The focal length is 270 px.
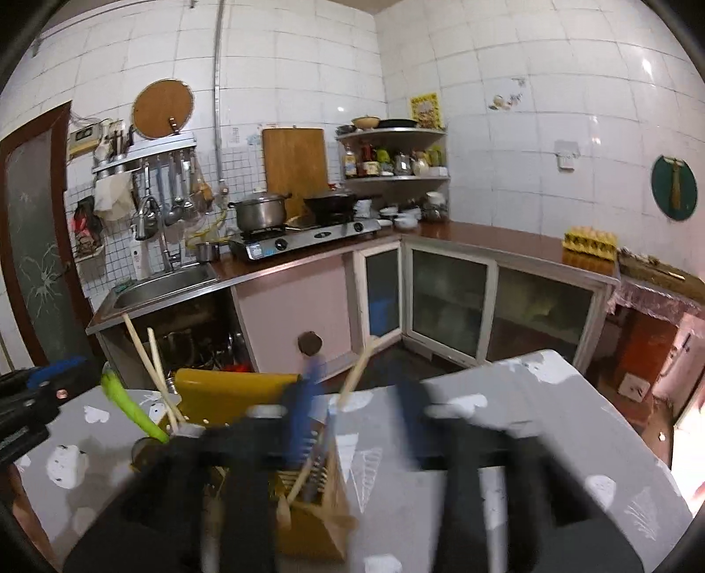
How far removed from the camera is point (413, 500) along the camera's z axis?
20.6 centimetres

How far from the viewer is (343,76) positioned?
153.6 cm

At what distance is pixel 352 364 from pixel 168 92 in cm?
184.3

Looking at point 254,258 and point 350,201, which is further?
point 350,201

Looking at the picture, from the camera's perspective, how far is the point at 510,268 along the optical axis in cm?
100.7

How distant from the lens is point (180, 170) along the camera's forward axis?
1097 millimetres

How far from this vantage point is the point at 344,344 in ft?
4.78

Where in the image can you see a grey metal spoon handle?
(320, 437)

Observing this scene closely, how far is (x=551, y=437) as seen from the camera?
0.765ft

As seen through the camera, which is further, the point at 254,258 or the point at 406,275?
the point at 406,275

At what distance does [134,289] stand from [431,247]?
1441 millimetres

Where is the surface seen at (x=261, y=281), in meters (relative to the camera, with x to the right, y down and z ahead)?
(-0.370, -0.031, 1.051)

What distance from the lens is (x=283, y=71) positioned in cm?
127.7

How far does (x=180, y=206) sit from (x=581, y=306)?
72.92 inches

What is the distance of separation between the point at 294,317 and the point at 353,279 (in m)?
0.34

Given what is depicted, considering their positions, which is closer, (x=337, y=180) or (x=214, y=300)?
(x=214, y=300)

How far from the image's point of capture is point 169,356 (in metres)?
1.24

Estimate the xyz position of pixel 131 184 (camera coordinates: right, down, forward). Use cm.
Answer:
(-108.2, -51.4, 92.0)
